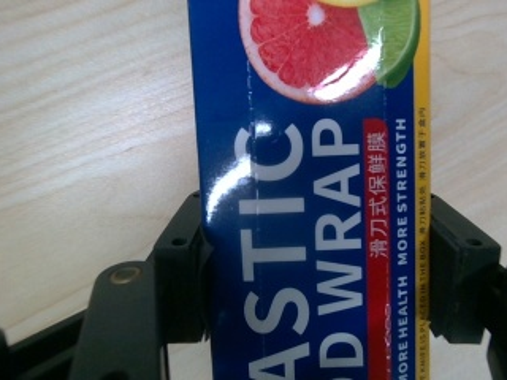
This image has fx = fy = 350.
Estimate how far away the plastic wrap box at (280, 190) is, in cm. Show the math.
Actual span ≈ 5.3 cm
Edge pixels: (199, 192), (429, 187)
Apparent span = √((429 - 199)² + (192 - 187)²) = 230 px
Distance = focal length × actual span / apparent span = 350 × 5.3 / 230 = 8.1 cm
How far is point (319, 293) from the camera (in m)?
0.08
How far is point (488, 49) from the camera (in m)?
0.14
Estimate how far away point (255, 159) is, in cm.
7.8
